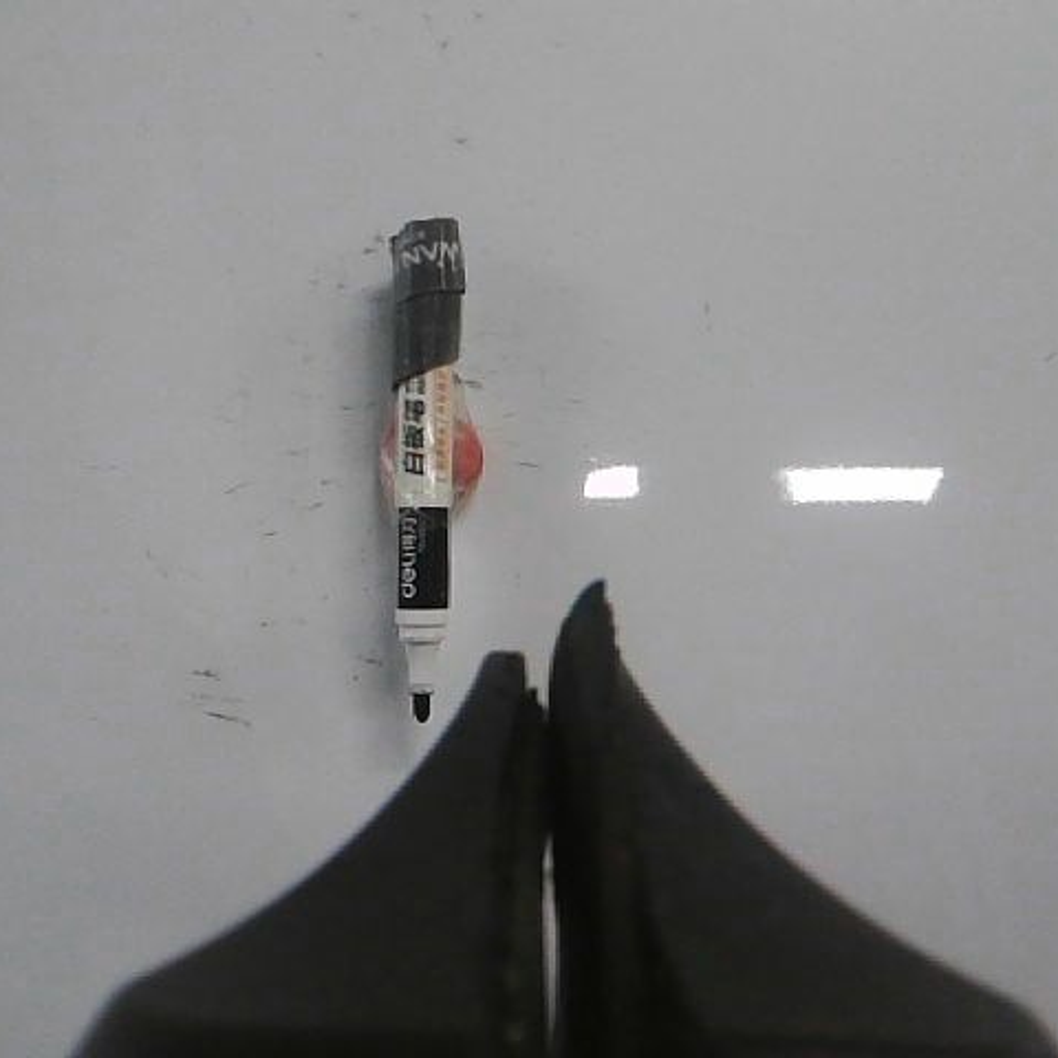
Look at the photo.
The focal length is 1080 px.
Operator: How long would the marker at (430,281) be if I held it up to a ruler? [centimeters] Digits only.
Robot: 13.7
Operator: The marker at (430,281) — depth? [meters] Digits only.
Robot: 0.298
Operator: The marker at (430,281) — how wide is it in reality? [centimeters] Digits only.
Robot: 1.6
